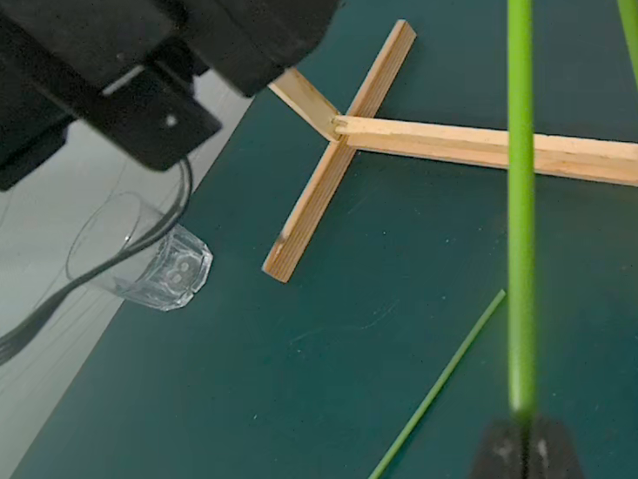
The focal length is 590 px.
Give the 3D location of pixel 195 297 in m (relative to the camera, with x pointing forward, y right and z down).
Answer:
(0.649, -0.108, 0.046)

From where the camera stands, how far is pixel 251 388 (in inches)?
21.33

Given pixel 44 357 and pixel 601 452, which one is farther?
pixel 44 357

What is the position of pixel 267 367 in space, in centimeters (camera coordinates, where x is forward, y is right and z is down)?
(54.0, -3.3, 9.4)

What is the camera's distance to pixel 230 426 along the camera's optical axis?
1.762 ft

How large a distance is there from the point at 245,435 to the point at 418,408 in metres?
0.15

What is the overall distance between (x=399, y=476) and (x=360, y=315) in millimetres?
123

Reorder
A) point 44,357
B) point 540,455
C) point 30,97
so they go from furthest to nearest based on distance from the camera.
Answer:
point 44,357 → point 30,97 → point 540,455

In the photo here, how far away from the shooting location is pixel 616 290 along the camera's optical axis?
0.36 metres

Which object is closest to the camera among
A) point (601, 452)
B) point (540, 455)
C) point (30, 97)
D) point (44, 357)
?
point (540, 455)

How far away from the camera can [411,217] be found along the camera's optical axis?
513 millimetres

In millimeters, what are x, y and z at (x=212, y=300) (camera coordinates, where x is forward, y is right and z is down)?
(628, -89, 49)

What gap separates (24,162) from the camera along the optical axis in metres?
0.16

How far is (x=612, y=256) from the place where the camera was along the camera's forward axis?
0.37 m

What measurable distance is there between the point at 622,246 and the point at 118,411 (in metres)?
0.47

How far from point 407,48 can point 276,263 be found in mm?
252

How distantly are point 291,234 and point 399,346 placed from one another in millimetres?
158

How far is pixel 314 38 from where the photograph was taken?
0.12 metres

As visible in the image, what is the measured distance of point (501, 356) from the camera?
1.314 feet

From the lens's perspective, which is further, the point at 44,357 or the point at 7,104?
the point at 44,357

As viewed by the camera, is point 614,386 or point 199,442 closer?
point 614,386

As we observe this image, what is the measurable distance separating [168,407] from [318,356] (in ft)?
0.51

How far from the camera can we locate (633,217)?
0.37 metres
